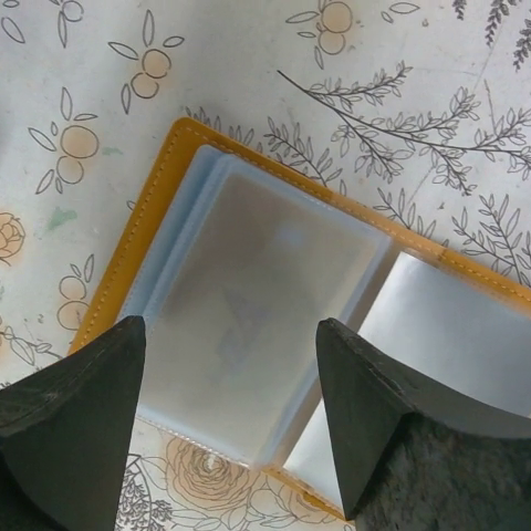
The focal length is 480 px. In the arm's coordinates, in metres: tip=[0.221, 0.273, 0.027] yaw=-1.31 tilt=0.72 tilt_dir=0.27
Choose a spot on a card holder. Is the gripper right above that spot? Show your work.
Card holder: at (256, 254)
Spot straight below the gripper: (231, 316)
Gap right in the picture: about 0.008 m
Gap up in the picture: about 0.022 m
Picture right, in the arm's axes = (cos(yaw), sin(yaw)) = (cos(-1.31), sin(-1.31)) = (0.258, -0.966)
Picture up, in the arm's axes = (-sin(yaw), cos(yaw)) = (0.966, 0.258)
Move = gap right * picture right + gap up * picture up = 0.008 * (0.258, -0.966) + 0.022 * (0.966, 0.258) = (0.023, -0.002) m
Target = tip + move = (0.221, 0.273) + (0.023, -0.002) = (0.244, 0.271) m
Distance to move = sqrt(0.023^2 + (-0.002)^2) = 0.023 m
Lined up (within 0.02 m)? 0.023 >= 0.02, so no
